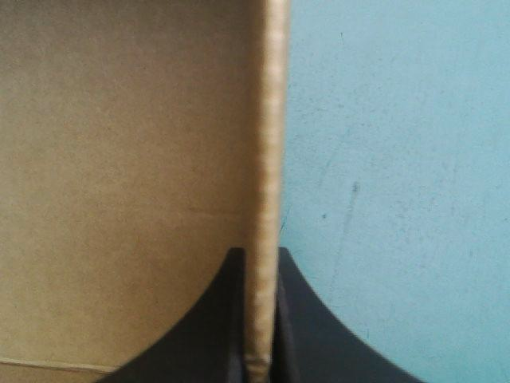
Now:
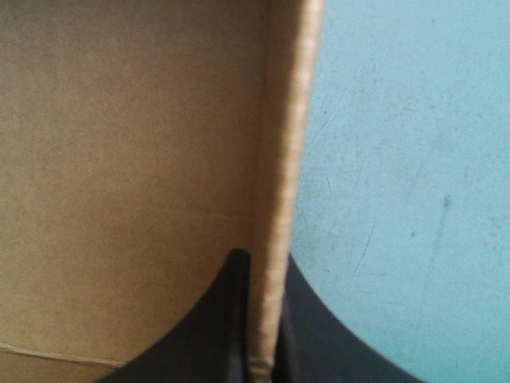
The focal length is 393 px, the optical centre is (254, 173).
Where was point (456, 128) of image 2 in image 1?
[363, 124]
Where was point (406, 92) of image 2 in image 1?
[318, 94]
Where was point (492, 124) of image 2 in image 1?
[396, 119]
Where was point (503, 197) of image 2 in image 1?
[409, 183]
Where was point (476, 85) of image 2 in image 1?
[381, 86]
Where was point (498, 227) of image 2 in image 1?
[405, 209]
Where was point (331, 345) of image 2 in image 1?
on the gripper
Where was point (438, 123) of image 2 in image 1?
[347, 120]
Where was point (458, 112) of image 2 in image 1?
[364, 109]
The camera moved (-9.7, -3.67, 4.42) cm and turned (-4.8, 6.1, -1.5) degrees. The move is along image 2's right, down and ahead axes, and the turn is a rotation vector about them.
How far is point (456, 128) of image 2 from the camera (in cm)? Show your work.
Same point in image 1: (363, 124)
Lens distortion: small
Without the rotation = (363, 124) rotated by (4.8, -6.1, 1.5) degrees = (322, 94)
Parallax in x = 322 - 456 = -134 px
Pixels from centre = 322 - 254 = 68 px
Depth = (focal length * move right - pixels from centre * move ahead) / parallax = (393 * (-9.7) - 68 * 4.42) / (-134) = (-3812.1 - 300.56) / (-134) = -4112.66 / (-134) = 30.7 cm
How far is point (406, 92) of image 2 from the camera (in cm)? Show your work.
Same point in image 1: (318, 94)
Lens distortion: small
Without the rotation = (318, 94) rotated by (4.8, -6.1, 1.5) degrees = (279, 61)
Parallax in x = 279 - 406 = -127 px
Pixels from centre = 279 - 254 = 25 px
Depth = (focal length * move right - pixels from centre * move ahead) / parallax = (393 * (-9.7) - 25 * 4.42) / (-127) = (-3812.1 - 110.5) / (-127) = -3922.6 / (-127) = 30.9 cm
